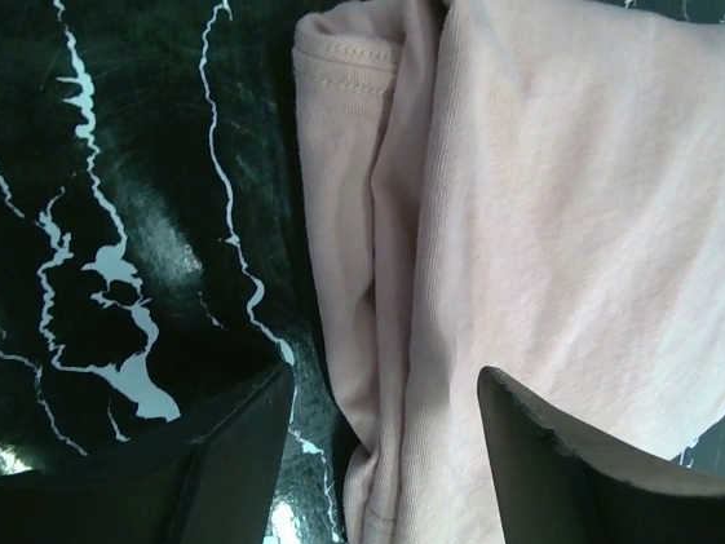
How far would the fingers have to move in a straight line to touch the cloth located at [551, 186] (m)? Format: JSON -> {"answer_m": 0.076}
